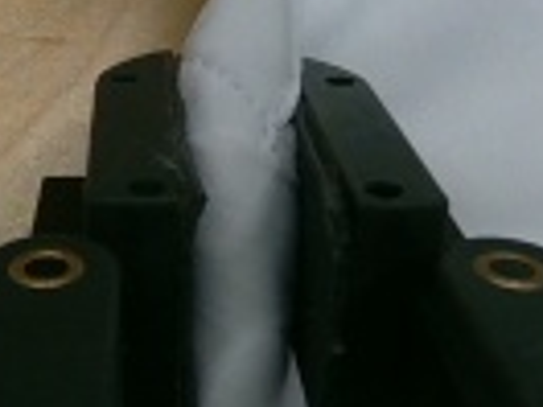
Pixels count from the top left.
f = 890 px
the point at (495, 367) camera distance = 6.7 cm
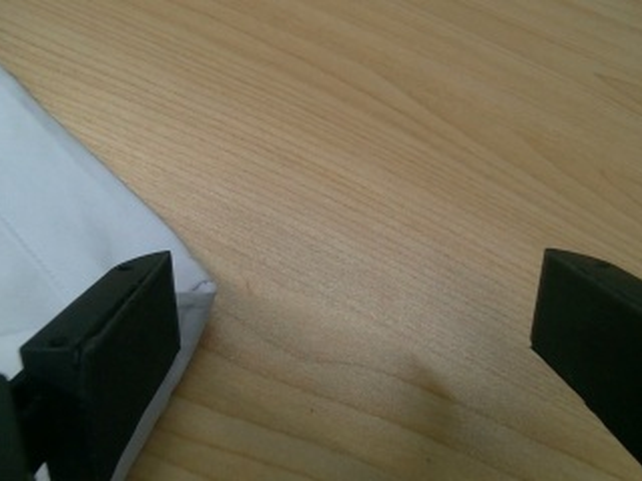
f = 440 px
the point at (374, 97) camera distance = 16.3 cm
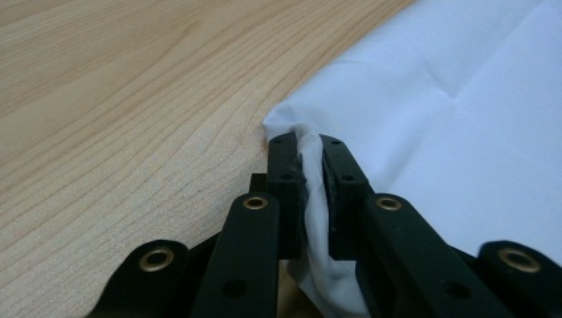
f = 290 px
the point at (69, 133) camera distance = 11.4 cm
